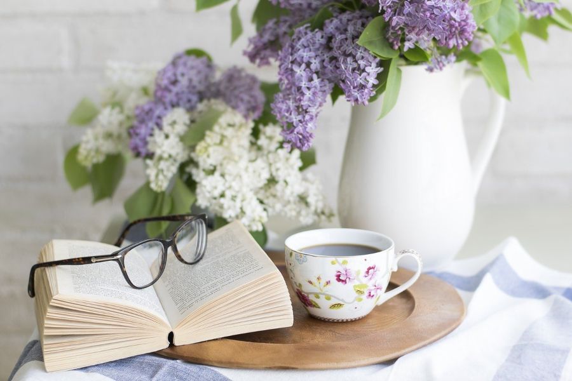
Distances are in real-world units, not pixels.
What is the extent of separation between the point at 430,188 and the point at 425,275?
0.10 m

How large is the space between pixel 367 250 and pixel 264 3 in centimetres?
36

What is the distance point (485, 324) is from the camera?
0.60 m

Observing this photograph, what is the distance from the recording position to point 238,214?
0.77m

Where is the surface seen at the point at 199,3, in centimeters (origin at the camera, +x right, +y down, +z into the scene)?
(-10, -23, 74)

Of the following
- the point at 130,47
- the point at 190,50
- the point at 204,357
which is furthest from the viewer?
the point at 130,47

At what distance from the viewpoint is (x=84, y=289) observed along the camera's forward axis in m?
0.53

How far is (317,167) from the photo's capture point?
4.13 ft

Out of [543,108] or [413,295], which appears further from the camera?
[543,108]

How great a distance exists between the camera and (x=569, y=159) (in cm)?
124

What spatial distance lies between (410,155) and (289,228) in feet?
1.16

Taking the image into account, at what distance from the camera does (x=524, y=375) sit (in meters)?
0.51

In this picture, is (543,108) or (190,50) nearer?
(190,50)

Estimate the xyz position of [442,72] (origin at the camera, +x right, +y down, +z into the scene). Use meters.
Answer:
(0.19, -0.14, 0.73)

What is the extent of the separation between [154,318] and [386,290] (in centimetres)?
27

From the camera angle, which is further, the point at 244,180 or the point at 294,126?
the point at 244,180

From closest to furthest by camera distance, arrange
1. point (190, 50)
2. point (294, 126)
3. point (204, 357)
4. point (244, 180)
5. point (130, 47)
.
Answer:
point (204, 357)
point (294, 126)
point (244, 180)
point (190, 50)
point (130, 47)

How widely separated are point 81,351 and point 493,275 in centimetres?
47

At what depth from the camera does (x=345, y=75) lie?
599 millimetres

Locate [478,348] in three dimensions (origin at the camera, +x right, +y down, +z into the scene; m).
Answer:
(0.17, 0.14, 0.56)

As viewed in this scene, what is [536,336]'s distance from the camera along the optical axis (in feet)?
1.88

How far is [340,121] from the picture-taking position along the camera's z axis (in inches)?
48.5

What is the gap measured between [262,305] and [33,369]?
0.65ft
